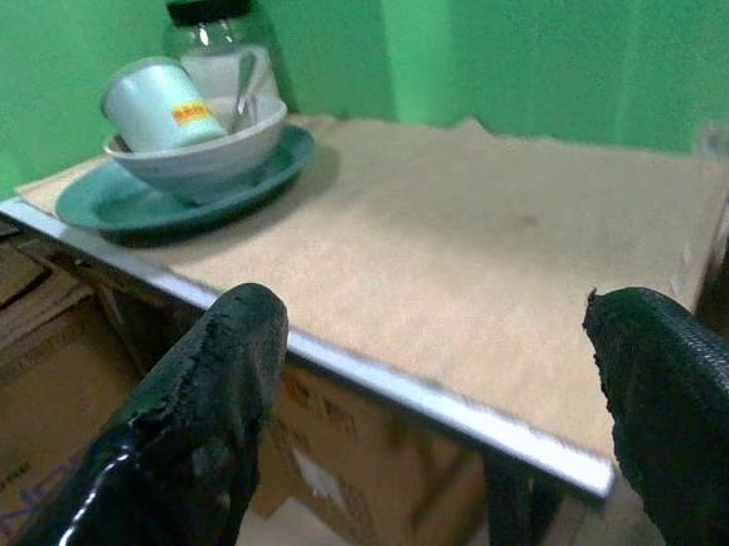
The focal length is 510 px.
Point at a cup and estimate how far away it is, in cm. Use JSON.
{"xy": [152, 102], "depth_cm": 41.1}
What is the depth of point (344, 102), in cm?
62.0
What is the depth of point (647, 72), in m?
0.397
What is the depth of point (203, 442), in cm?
6.4
